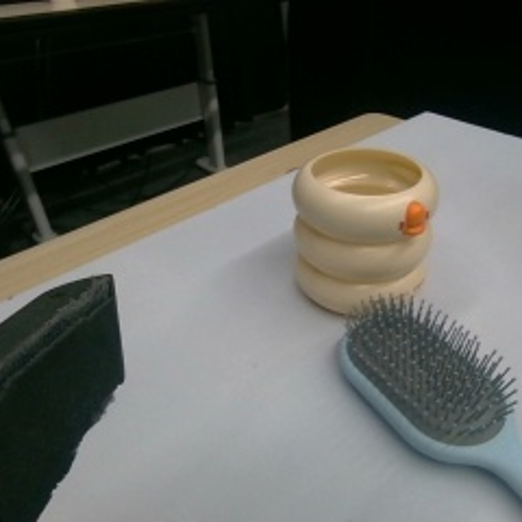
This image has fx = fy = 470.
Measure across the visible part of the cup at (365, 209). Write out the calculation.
Actual size ≈ 11.9 cm
Edges: (365, 148), (365, 301)
Size in pixels = 301 - 148 = 153 px
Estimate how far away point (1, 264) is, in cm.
44.6
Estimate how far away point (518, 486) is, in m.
0.238
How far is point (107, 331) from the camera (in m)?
0.081
